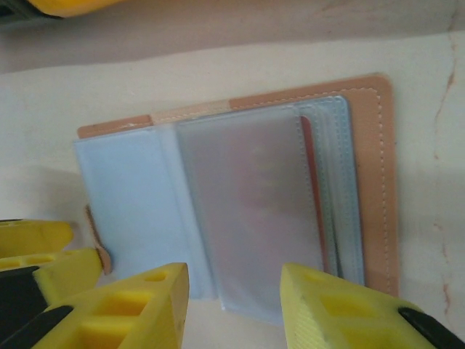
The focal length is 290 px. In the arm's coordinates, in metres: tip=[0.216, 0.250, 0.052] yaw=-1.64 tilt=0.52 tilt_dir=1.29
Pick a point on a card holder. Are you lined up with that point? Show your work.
Card holder: pixel (240, 203)
Where the gripper would land: (273, 229)
Gap right in the picture: about -0.016 m
Gap up in the picture: about 0.009 m
Picture right, in the arm's axes = (cos(yaw), sin(yaw)) = (cos(-1.64), sin(-1.64)) = (-0.069, -0.998)
Picture up, in the arm's axes = (-sin(yaw), cos(yaw)) = (0.998, -0.069)
Move = gap right * picture right + gap up * picture up = -0.016 * (-0.069, -0.998) + 0.009 * (0.998, -0.069) = (0.010, 0.015) m
New position = tip + move = (0.216, 0.250) + (0.010, 0.015) = (0.226, 0.265) m
Length of the move = sqrt(0.010^2 + 0.015^2) = 0.018 m
Lined up (within 0.02 m)? 0.018 < 0.02, so yes
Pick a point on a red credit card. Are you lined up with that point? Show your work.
Red credit card: pixel (314, 186)
Where the gripper would land: (273, 229)
Gap right in the picture: about 0.015 m
Gap up in the picture: about 0.022 m
Picture right, in the arm's axes = (cos(yaw), sin(yaw)) = (cos(-1.64), sin(-1.64)) = (-0.069, -0.998)
Picture up, in the arm's axes = (-sin(yaw), cos(yaw)) = (0.998, -0.069)
Move = gap right * picture right + gap up * picture up = 0.015 * (-0.069, -0.998) + 0.022 * (0.998, -0.069) = (0.021, -0.016) m
New position = tip + move = (0.216, 0.250) + (0.021, -0.016) = (0.237, 0.234) m
Length of the move = sqrt(0.021^2 + (-0.016)^2) = 0.026 m
Lined up (within 0.02 m)? 0.026 >= 0.02, so no
